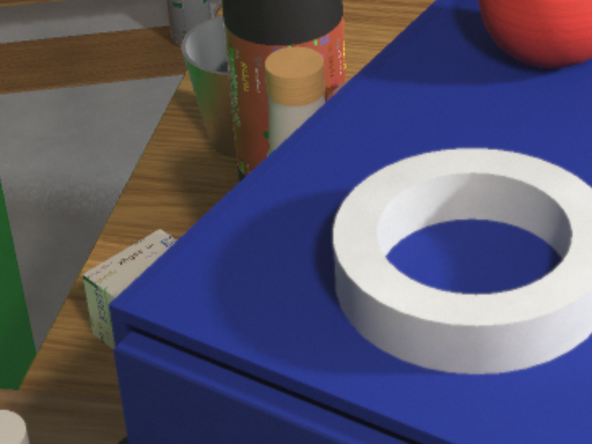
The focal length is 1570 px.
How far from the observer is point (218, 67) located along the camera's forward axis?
1151mm

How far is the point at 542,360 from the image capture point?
583 millimetres

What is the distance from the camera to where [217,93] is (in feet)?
3.584

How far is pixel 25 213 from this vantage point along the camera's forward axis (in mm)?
2479

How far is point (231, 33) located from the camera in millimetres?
983

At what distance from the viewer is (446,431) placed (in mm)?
560

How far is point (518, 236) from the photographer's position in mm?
644

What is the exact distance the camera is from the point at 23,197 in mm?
2513

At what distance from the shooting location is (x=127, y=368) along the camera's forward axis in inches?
24.41
